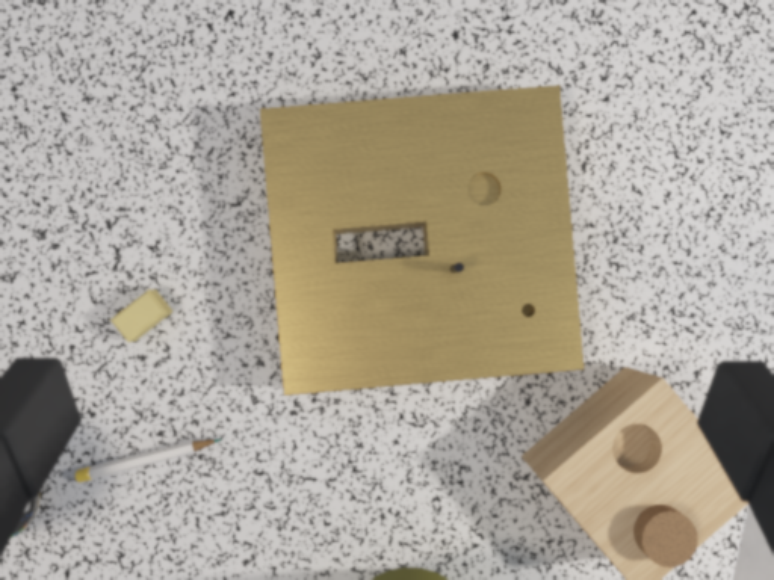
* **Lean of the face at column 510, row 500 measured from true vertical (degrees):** 90
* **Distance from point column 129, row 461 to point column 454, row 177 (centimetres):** 24
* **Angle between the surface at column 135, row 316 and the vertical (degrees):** 89
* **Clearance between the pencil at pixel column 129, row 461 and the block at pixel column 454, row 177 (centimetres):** 5
